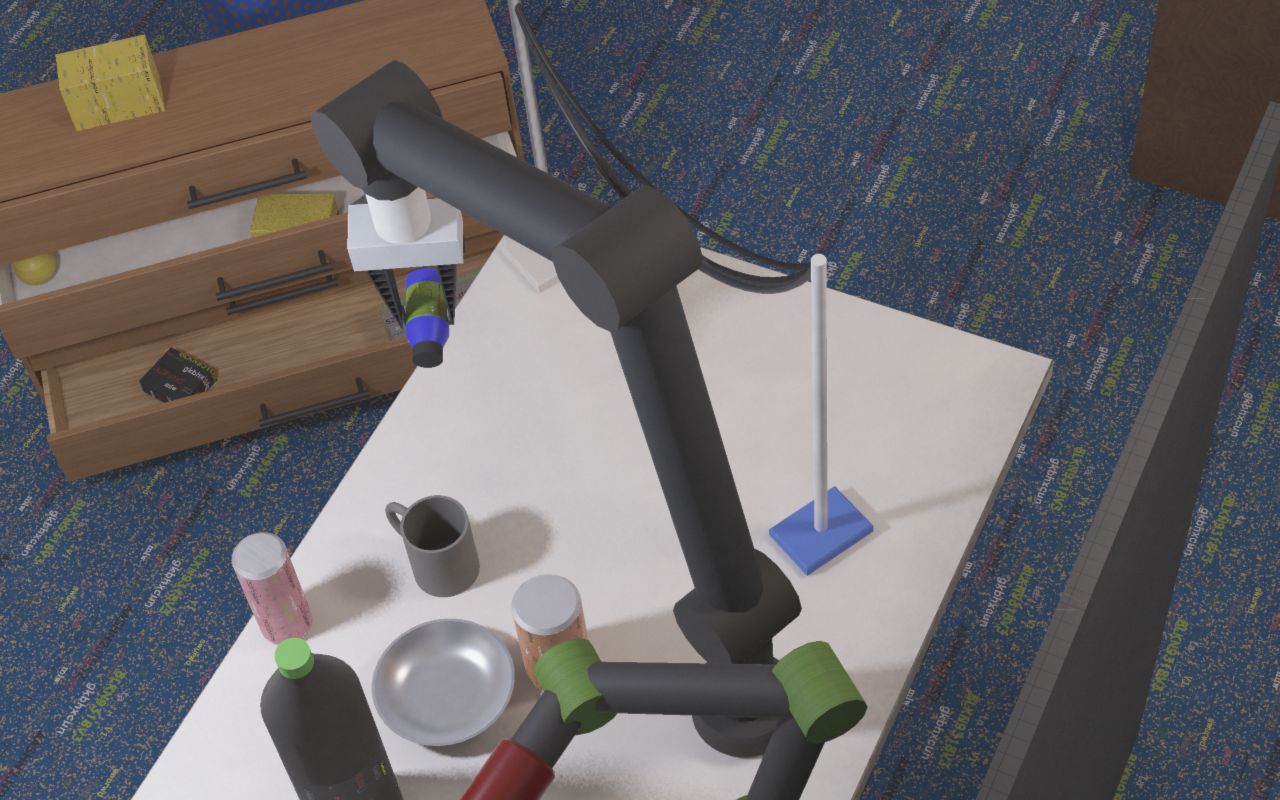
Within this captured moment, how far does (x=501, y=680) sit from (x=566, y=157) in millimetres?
1582

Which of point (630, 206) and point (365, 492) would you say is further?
point (365, 492)

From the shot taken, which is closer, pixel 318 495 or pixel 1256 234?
pixel 1256 234

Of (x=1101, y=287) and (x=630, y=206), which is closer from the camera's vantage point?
(x=630, y=206)

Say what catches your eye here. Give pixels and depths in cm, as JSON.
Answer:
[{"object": "bottle", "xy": [426, 317], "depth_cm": 207.2}, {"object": "can", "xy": [546, 617], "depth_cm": 198.6}]

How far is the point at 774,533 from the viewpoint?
7.053 ft

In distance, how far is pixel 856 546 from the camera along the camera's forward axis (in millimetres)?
2150

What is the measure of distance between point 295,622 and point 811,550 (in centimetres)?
51.7

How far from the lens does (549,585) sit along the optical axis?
78.98 inches

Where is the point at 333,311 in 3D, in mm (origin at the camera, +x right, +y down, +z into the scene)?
(-458, -132, 3188)

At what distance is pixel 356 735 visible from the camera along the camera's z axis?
183.0cm

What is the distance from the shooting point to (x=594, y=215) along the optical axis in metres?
1.622

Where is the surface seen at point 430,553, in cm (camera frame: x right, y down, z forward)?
(-20.5, 15.0, 208.3)

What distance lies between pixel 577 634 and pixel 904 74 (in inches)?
70.94

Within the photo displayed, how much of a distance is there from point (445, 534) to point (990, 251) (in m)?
1.416

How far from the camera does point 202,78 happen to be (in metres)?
2.865

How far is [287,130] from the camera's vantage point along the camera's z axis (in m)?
2.809

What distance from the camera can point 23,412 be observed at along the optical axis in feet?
10.743
